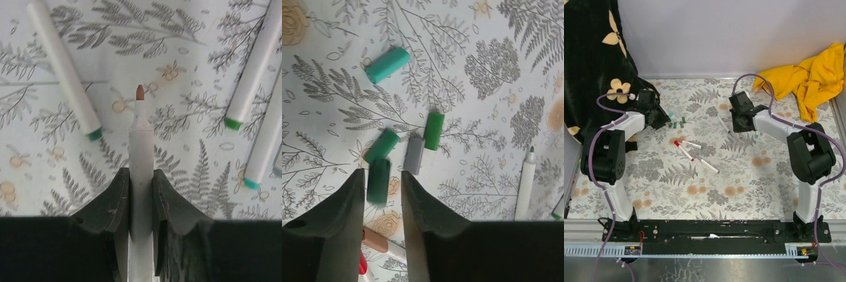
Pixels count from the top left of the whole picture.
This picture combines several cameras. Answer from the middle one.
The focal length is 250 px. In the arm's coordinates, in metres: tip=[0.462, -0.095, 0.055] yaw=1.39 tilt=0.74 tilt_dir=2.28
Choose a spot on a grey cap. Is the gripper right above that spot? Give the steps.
Grey cap: pixel (413, 155)
Where the gripper would land: (354, 151)
Offset right in the picture ≈ 0.048 m
Offset up in the picture ≈ -0.009 m
Picture right, in the arm's axes = (cos(yaw), sin(yaw)) = (cos(1.39), sin(1.39)) = (0.180, 0.984)
Picture up, in the arm's axes = (-sin(yaw), cos(yaw)) = (-0.984, 0.180)
Move = offset right × picture right + offset up × picture up = 0.048 × (0.180, 0.984) + (-0.009) × (-0.984, 0.180) = (0.017, 0.046) m
New position = tip + move = (0.462, -0.095) + (0.017, 0.046) = (0.479, -0.049) m
Distance to move = √(0.017² + 0.046²) = 0.049 m
Lined up (within 0.02 m)? 0.049 ≥ 0.02, so no
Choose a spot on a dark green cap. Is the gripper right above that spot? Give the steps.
Dark green cap: pixel (377, 181)
Where the gripper would land: (354, 151)
Offset right in the picture ≈ 0.009 m
Offset up in the picture ≈ -0.018 m
Picture right, in the arm's axes = (cos(yaw), sin(yaw)) = (cos(1.39), sin(1.39)) = (0.180, 0.984)
Picture up, in the arm's axes = (-sin(yaw), cos(yaw)) = (-0.984, 0.180)
Move = offset right × picture right + offset up × picture up = 0.009 × (0.180, 0.984) + (-0.018) × (-0.984, 0.180) = (0.019, 0.006) m
New position = tip + move = (0.462, -0.095) + (0.019, 0.006) = (0.481, -0.089) m
Distance to move = √(0.019² + 0.006²) = 0.01992 m
Lined up (within 0.02 m)? 0.01992 < 0.02, so yes
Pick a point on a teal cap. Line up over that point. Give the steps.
Teal cap: pixel (387, 65)
Where the gripper would land: (354, 151)
Offset right in the picture ≈ 0.021 m
Offset up in the picture ≈ 0.062 m
Picture right, in the arm's axes = (cos(yaw), sin(yaw)) = (cos(1.39), sin(1.39)) = (0.180, 0.984)
Picture up, in the arm's axes = (-sin(yaw), cos(yaw)) = (-0.984, 0.180)
Move = offset right × picture right + offset up × picture up = 0.021 × (0.180, 0.984) + 0.062 × (-0.984, 0.180) = (-0.057, 0.032) m
New position = tip + move = (0.462, -0.095) + (-0.057, 0.032) = (0.405, -0.063) m
Distance to move = √((-0.057)² + 0.032²) = 0.065 m
Lined up before the move (within 0.02 m)? 0.065 ≥ 0.02, so no
